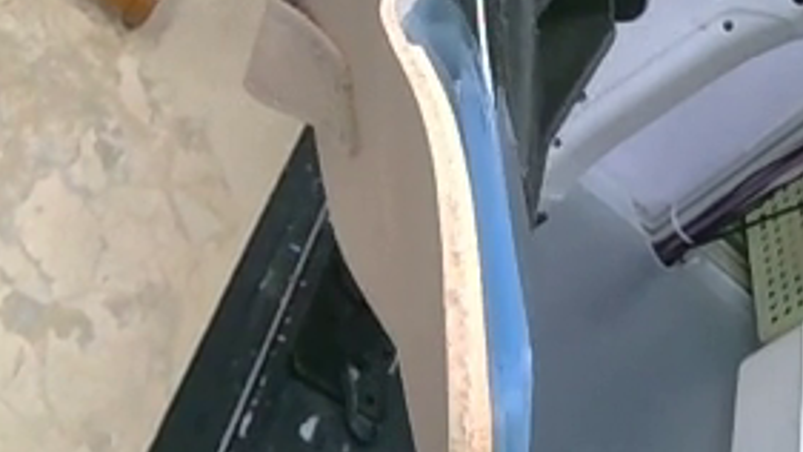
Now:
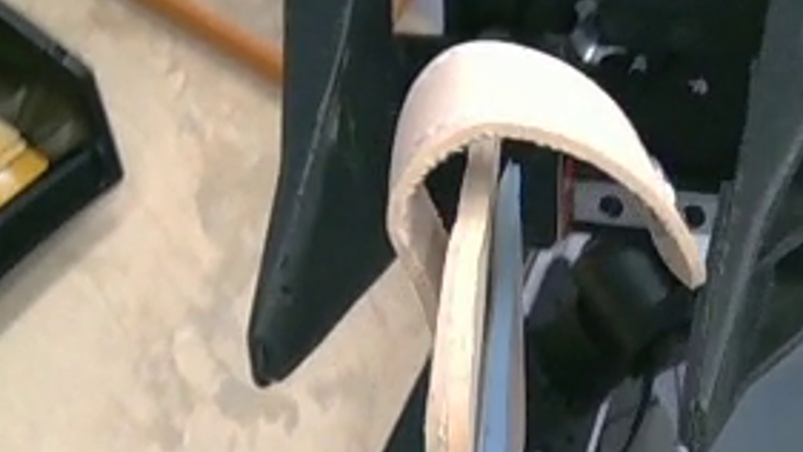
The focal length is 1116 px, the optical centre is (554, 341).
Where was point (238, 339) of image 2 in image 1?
[22, 247]
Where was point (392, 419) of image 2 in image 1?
[199, 333]
